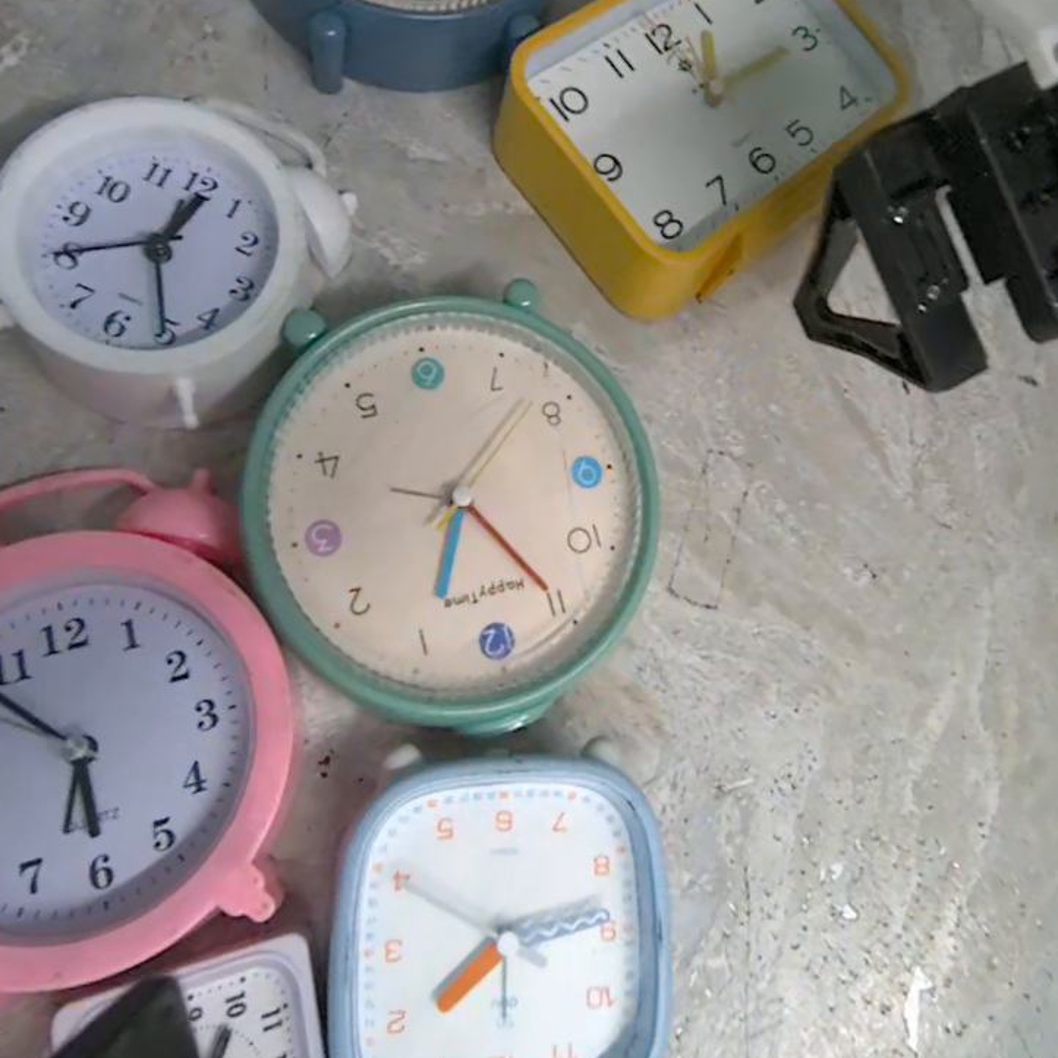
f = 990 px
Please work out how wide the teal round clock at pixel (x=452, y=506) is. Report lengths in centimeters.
Best guess: 12.1 cm.
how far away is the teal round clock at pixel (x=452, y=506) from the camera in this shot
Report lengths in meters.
The depth is 0.302 m.
